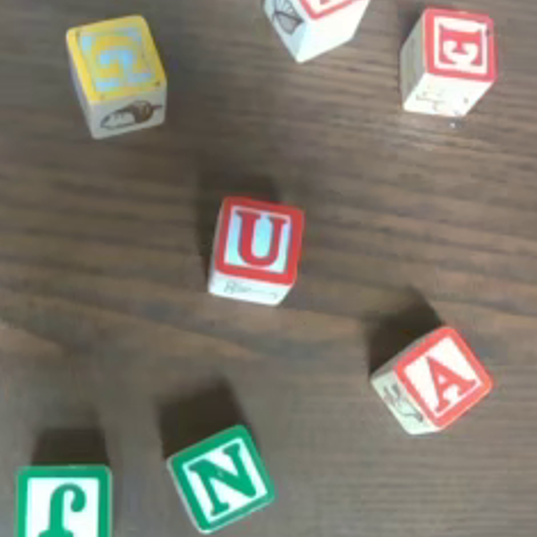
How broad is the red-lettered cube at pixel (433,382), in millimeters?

Something like 37 mm.

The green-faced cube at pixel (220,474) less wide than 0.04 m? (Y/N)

Y

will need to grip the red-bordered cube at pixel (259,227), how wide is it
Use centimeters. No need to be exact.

Looks like 3 cm.

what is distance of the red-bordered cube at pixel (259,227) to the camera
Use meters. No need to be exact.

I'd estimate 0.27 m.

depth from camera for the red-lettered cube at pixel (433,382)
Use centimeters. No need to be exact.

28 cm.

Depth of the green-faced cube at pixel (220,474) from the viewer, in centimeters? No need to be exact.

Roughly 26 cm.

